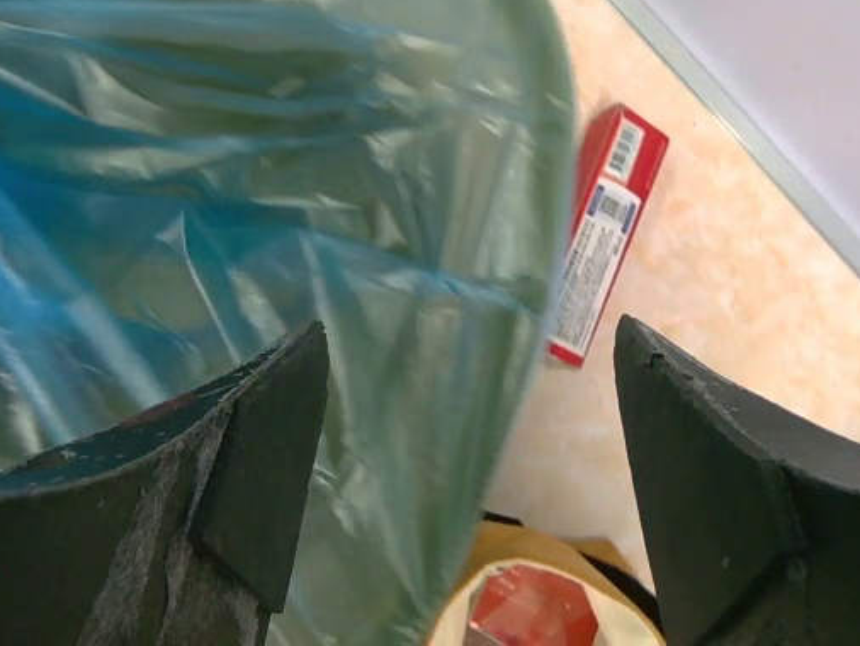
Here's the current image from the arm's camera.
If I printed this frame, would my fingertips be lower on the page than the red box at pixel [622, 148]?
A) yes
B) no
A)
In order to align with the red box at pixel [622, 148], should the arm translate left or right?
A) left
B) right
B)
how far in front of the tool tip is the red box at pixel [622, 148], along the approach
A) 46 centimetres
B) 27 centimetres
B)
